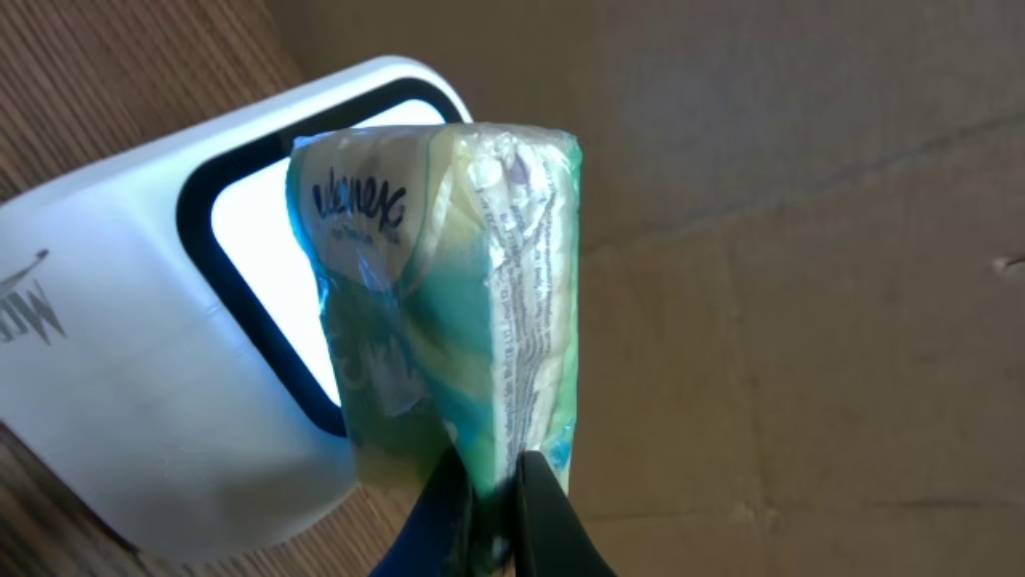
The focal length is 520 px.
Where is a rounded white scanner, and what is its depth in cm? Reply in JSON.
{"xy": [168, 391], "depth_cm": 10.1}
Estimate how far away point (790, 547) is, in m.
0.24
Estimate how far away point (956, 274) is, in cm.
17.0
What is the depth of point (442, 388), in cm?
8.2
